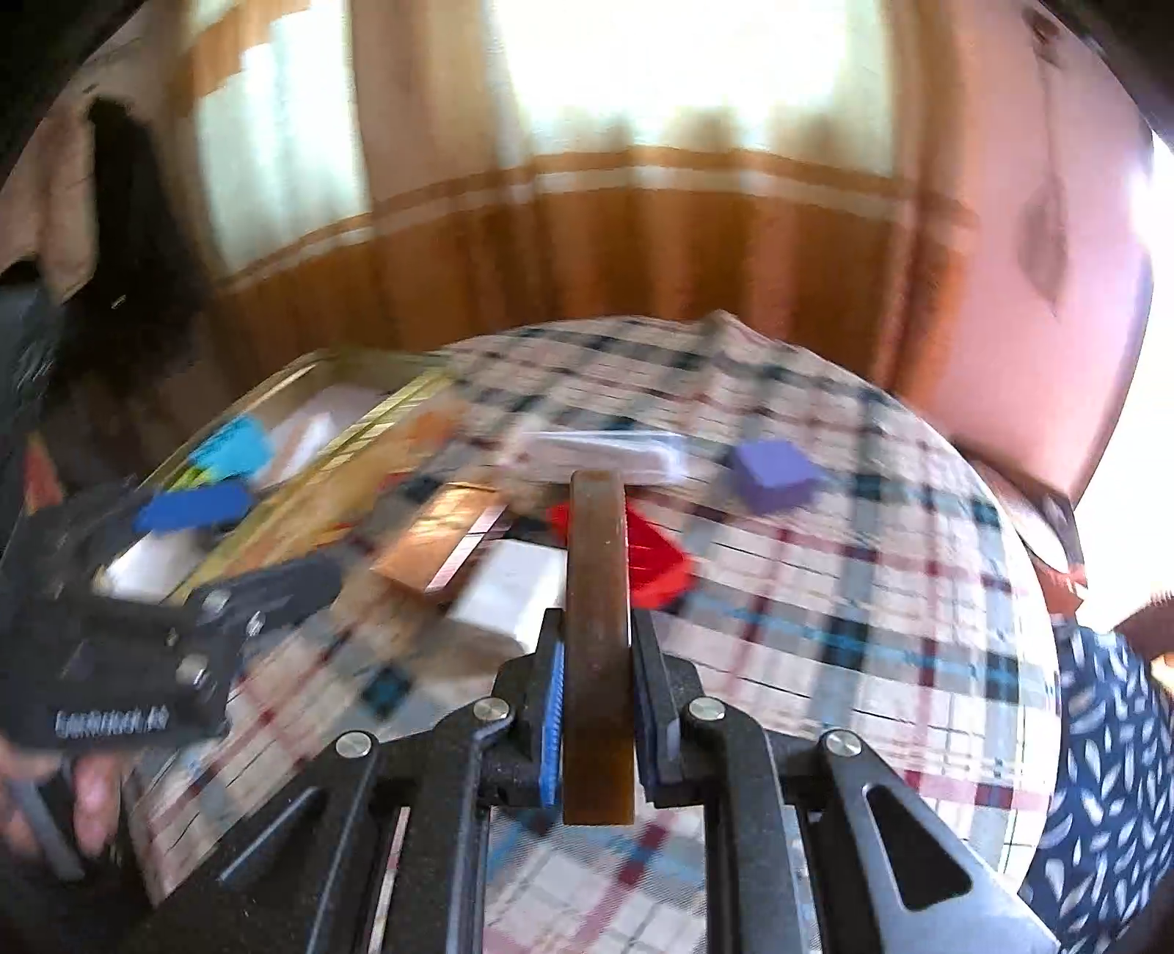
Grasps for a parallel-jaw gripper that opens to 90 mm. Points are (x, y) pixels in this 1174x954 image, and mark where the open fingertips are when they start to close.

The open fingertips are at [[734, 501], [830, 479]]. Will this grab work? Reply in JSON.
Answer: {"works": true}

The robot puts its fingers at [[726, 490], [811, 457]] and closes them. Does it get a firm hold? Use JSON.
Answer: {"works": true}

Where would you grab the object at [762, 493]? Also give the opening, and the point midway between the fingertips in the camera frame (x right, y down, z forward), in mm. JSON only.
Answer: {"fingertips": [[724, 488], [818, 464]], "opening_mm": 61, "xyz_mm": [100, -16, 233]}

